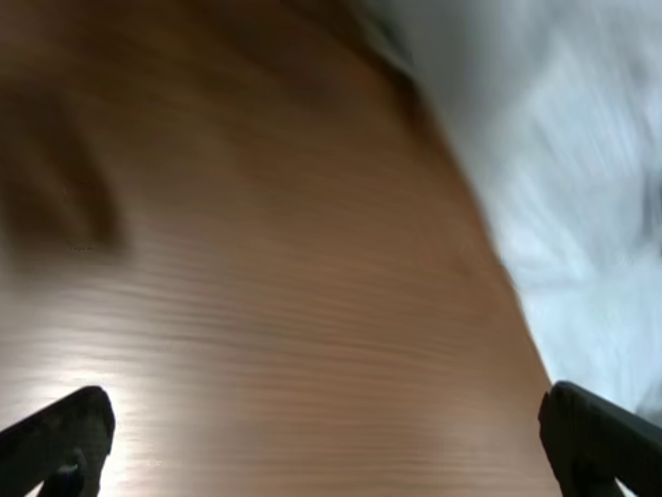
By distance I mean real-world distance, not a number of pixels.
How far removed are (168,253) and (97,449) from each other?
0.057 m

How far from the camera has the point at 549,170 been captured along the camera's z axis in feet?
0.613

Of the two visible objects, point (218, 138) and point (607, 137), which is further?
point (607, 137)

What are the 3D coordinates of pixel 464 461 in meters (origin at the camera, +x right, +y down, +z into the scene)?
(0.065, 0.105, 0.220)

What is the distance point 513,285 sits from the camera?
7.80 inches

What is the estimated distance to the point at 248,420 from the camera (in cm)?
15.9

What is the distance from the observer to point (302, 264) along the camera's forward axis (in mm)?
150

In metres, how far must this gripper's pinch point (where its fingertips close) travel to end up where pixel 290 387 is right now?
0.071

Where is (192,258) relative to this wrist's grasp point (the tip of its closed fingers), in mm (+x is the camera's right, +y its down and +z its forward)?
(-40, -31, 39)

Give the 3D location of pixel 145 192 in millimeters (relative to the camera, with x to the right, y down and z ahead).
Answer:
(-51, -15, 123)

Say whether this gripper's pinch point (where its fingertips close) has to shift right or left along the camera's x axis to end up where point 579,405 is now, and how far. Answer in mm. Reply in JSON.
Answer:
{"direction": "right", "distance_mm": 48}

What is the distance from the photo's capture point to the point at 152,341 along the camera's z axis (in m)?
0.136

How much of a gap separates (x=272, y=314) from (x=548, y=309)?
0.452 feet

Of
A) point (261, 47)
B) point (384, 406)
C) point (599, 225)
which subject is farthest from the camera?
point (599, 225)

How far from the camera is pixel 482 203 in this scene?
0.176 meters

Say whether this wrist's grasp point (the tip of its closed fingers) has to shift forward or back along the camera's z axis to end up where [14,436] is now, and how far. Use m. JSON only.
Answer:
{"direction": "back", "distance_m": 0.027}

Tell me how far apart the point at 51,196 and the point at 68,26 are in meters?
0.041

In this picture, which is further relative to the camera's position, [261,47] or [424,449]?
[424,449]

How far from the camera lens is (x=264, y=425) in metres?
0.163

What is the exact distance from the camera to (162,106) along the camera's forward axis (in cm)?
11.9

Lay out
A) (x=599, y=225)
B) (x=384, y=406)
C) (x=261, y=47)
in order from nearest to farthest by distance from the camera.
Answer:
(x=261, y=47) → (x=384, y=406) → (x=599, y=225)

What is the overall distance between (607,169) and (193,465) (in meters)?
0.211

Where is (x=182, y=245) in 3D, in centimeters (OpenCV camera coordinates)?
(-4.4, -0.1, 13.2)

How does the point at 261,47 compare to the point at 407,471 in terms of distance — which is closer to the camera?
the point at 261,47

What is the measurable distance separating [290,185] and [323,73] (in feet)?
0.115

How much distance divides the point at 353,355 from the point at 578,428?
0.316 feet

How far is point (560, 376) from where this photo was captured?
9.20 inches
